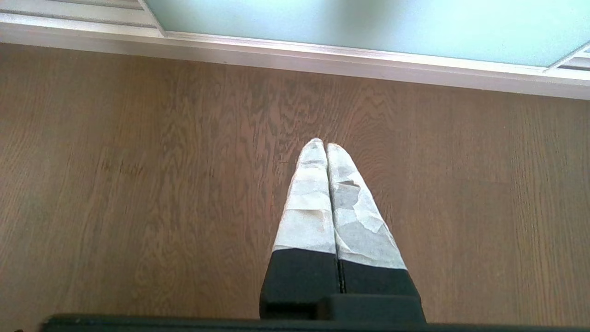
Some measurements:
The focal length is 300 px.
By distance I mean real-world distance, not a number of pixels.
pixel (x=83, y=152)–pixel (x=207, y=97) distance: 29.3 centimeters
distance from camera to pixel (x=83, y=152): 63.9 centimeters
measured depth of pixel (x=268, y=114): 66.3 centimeters
distance pixel (x=54, y=301) to pixel (x=342, y=48): 77.0 centimeters
measured depth of pixel (x=342, y=48): 60.4 centimeters
Euclidean pixel (x=88, y=58)–pixel (x=268, y=114): 44.0 centimeters
